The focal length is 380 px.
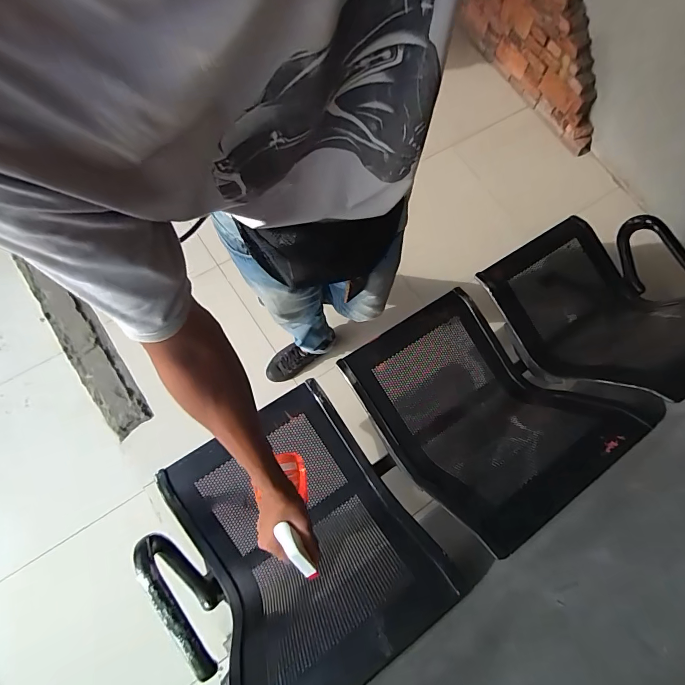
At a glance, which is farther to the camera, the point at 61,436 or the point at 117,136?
the point at 61,436

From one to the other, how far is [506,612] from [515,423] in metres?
0.50

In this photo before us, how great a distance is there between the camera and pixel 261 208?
45.3 centimetres

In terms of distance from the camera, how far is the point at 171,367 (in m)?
0.43

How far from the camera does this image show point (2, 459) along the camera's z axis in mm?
1401

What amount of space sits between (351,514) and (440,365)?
18.63 inches

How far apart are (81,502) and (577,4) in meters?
2.67

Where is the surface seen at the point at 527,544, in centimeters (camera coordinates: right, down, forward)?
(35.0, 38.1, 64.9)

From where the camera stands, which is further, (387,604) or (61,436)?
(61,436)

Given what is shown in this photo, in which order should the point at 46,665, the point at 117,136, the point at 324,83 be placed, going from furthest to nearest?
the point at 46,665 > the point at 324,83 > the point at 117,136

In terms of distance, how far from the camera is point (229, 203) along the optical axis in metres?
0.37

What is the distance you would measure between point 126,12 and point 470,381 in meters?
1.05

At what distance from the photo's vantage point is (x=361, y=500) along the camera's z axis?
3.046 feet

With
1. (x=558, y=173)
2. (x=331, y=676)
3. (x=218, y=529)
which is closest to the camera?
(x=331, y=676)

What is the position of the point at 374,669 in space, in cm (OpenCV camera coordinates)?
(5.5, 53.6, 57.7)

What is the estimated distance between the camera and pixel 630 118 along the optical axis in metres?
1.35

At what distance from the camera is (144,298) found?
327 millimetres

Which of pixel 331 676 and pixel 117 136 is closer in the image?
pixel 117 136

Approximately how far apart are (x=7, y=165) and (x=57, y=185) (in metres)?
0.02

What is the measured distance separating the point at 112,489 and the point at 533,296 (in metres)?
1.89

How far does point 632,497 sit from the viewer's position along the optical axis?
22.58 inches

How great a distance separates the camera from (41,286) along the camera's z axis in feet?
4.85

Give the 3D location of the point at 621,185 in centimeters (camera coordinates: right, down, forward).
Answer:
(126.9, -70.2, 163.5)
